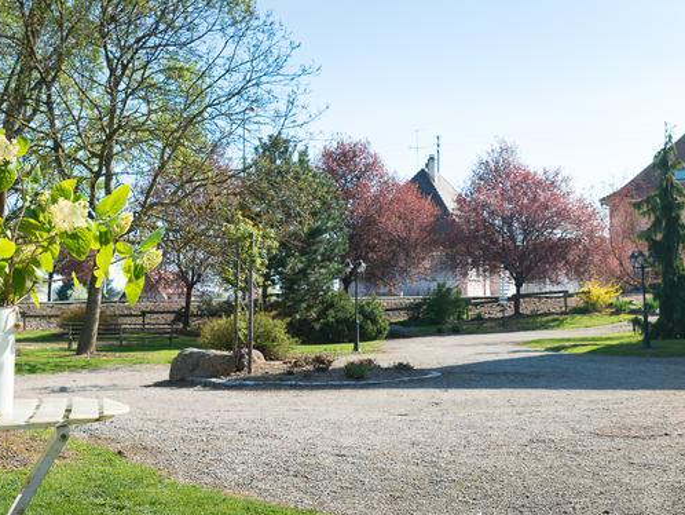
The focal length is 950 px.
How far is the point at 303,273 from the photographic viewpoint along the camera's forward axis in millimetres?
28544

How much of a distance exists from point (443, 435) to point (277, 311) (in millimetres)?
19455

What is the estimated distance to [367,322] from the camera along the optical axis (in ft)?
93.6

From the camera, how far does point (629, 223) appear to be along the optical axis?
47.9 metres

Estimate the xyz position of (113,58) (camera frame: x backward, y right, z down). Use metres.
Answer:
(-21.32, -5.02, -4.37)

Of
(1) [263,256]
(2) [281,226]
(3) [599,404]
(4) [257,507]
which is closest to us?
(4) [257,507]

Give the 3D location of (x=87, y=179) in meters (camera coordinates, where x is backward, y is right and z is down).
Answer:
(-20.71, -5.42, -1.66)

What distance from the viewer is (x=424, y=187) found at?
2300 inches

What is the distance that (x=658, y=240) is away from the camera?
2623 centimetres

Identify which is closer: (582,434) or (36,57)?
(582,434)

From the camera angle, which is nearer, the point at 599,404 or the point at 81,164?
the point at 599,404

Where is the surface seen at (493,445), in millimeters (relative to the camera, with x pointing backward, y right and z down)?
(-8496, 1355, 1685)

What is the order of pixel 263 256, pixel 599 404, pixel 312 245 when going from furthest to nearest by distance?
pixel 312 245
pixel 263 256
pixel 599 404

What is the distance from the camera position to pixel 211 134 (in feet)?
70.8

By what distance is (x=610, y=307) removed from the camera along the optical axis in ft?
127

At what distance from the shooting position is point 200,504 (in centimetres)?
624

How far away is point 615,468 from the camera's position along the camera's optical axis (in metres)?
7.22

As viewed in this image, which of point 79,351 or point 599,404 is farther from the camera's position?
point 79,351

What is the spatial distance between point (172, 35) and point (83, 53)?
2.15 m

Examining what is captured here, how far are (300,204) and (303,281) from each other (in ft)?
22.0

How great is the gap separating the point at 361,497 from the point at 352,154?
42.0 m

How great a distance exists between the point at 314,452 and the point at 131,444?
71.5 inches

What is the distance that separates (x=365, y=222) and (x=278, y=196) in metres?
22.7
